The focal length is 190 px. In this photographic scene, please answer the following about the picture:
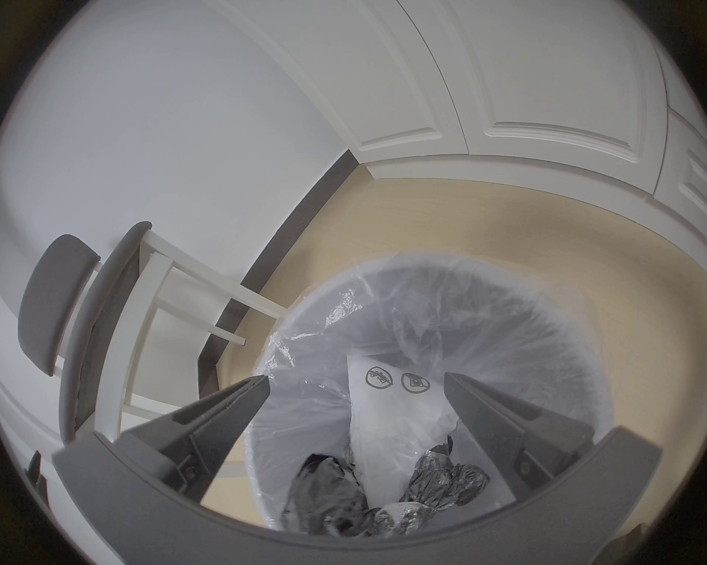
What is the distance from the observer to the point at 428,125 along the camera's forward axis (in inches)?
13.22

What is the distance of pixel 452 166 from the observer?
1.343ft

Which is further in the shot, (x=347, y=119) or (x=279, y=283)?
(x=279, y=283)

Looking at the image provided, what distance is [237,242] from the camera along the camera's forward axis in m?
0.655

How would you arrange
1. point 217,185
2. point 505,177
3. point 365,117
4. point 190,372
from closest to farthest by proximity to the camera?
point 505,177, point 365,117, point 217,185, point 190,372

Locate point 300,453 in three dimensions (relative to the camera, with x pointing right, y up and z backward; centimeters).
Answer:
(-4.6, -14.8, -12.9)

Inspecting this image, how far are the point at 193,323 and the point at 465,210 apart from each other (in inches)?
34.25

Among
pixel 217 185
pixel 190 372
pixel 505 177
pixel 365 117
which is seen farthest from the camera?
pixel 190 372

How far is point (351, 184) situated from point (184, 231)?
683 mm

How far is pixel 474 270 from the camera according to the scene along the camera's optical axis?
0.089 metres

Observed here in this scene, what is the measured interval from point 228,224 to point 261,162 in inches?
10.23

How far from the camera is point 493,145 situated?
0.276m

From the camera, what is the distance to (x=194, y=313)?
2.074 ft

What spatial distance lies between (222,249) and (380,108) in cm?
68.9

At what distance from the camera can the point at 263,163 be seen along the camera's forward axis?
1.963 feet

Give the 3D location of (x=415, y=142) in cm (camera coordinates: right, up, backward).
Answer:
(15.7, 35.6, -40.0)

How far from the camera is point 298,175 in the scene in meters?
0.694

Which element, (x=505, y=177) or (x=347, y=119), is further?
(x=347, y=119)

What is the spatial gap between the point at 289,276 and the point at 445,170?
0.613 metres

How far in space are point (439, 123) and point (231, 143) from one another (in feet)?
2.159

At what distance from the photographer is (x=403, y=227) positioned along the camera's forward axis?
0.476m

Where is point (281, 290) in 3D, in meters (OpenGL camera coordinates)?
(-0.262, -0.024, -0.673)

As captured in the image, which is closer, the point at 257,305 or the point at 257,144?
the point at 257,305
